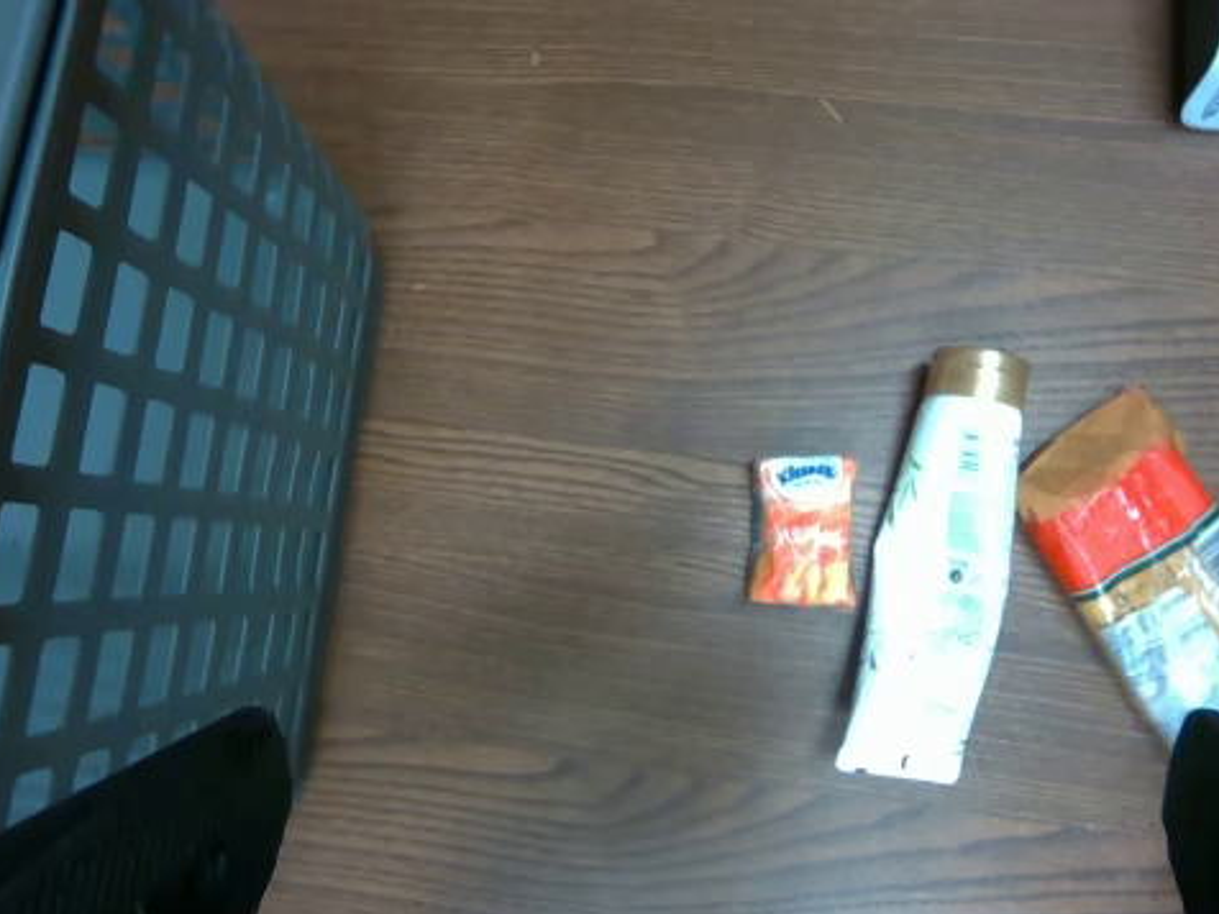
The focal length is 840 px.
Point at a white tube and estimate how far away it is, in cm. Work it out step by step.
Location: (943, 551)
Opposite edges: (904, 776), (978, 350)
Apparent size = √((978 − 904)² + (776 − 350)²) = 432 px
Physical size ≈ 20.7 cm
Distance from the camera = focal length × physical size ÷ apparent size = 840 × 20.7 ÷ 432 = 40.2 cm
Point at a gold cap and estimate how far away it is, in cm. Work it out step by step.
Location: (971, 372)
Opposite edges: (930, 366), (1028, 382)
Apparent size = √((1028 − 930)² + (382 − 366)²) = 99 px
Physical size ≈ 4.8 cm
Distance from the camera = focal length × physical size ÷ apparent size = 840 × 4.8 ÷ 99 = 40.7 cm
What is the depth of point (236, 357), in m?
0.311
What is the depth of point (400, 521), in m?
0.446
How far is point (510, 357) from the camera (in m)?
0.455
